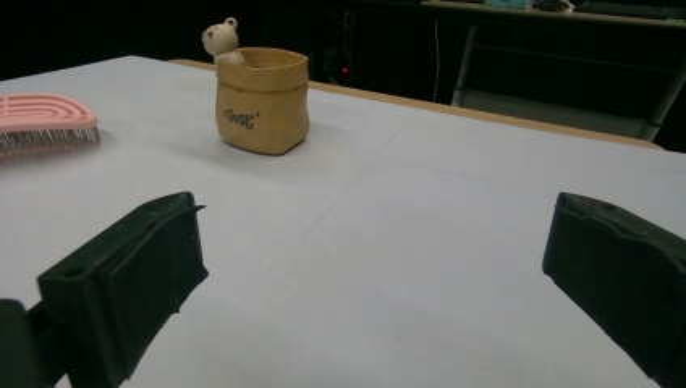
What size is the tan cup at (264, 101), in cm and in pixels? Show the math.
Actual size ≈ 7.9 cm
Endpoints: (215, 101), (306, 101)
Size in pixels = 306 − 215 = 91 px
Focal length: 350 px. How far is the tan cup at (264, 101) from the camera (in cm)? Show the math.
Depth = focal length × actual size / size in pixels = 350 × 7.9 / 91 = 30.4 cm
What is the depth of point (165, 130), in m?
0.35
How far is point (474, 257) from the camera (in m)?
0.21
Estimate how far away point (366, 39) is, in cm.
187.8
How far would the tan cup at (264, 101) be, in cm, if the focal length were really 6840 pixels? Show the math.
Depth = focal length × actual size / size in pixels = 6840 × 7.9 / 91 = 593.8 cm
